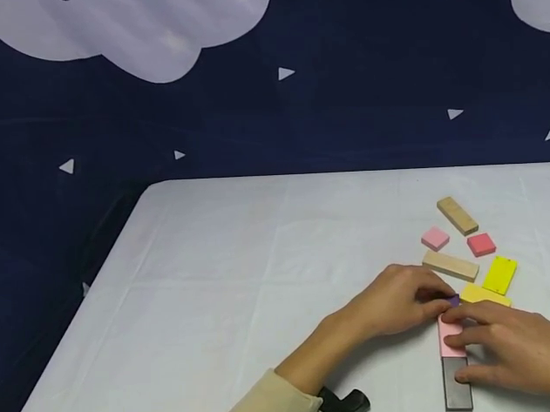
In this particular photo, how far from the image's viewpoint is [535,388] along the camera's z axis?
343 millimetres

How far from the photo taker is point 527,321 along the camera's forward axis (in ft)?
1.25

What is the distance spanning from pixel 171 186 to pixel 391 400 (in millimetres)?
557

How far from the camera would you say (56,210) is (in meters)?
0.72

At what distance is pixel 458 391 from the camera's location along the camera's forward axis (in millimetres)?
413

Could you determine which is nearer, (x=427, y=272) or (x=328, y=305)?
(x=427, y=272)

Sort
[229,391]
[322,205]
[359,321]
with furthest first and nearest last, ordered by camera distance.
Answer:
[322,205]
[229,391]
[359,321]

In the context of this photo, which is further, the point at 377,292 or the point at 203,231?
the point at 203,231

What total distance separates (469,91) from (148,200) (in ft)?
1.89

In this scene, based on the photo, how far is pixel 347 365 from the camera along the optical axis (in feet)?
1.61

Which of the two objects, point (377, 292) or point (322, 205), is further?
point (322, 205)

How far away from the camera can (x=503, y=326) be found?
373mm

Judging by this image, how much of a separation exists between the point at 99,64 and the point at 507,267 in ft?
2.14

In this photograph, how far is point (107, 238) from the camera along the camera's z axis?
0.75 meters

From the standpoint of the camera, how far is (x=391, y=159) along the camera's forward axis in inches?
27.35

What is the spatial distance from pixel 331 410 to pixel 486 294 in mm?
245

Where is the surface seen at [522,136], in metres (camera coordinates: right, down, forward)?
(0.397, -0.126, 0.598)

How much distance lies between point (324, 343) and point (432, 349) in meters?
0.15

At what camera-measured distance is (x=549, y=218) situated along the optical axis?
0.54m

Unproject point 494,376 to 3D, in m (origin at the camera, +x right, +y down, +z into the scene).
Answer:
(0.223, 0.197, 0.383)

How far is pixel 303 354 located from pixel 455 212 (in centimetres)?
32.8

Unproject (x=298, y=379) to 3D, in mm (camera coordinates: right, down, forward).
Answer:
(23, 190, 408)

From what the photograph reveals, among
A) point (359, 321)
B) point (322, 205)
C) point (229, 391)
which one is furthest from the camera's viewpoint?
point (322, 205)
